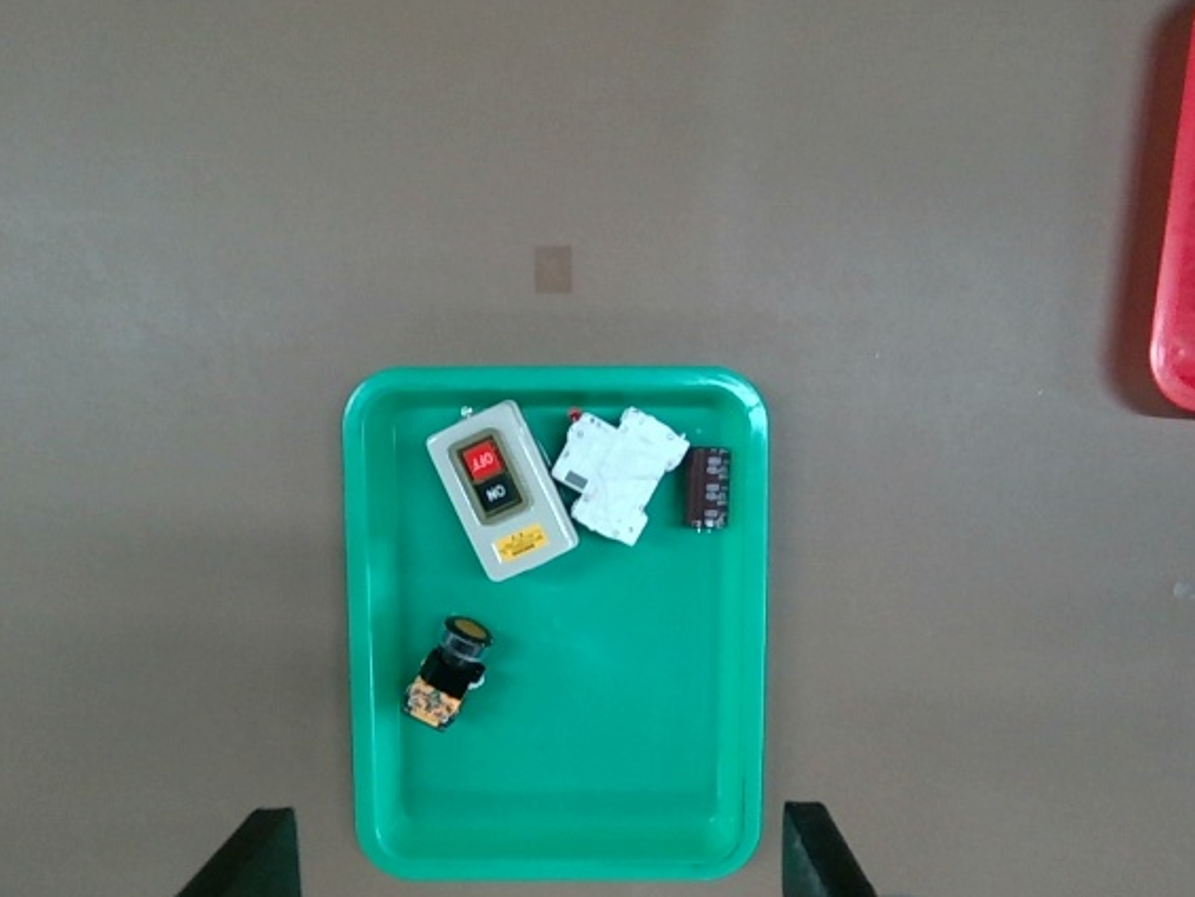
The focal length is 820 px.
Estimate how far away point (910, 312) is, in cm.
52.7
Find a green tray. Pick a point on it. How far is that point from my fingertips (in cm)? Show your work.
Where the fingertips would meet: pixel (545, 820), depth: about 16.4 cm
Green tray: pixel (605, 754), depth: about 55.4 cm
Forward = object depth - fingertip depth = 55.4 - 16.4 = 39.0 cm
Right of the fingertips: about 1.6 cm
Down from the fingertips: about 10.2 cm
Distance = sqrt(forward^2 + right^2 + down^2) = sqrt(39.0^2 + 1.6^2 + 10.2^2) = 40.3 cm
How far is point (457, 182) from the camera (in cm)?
51.9
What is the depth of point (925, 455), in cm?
53.6
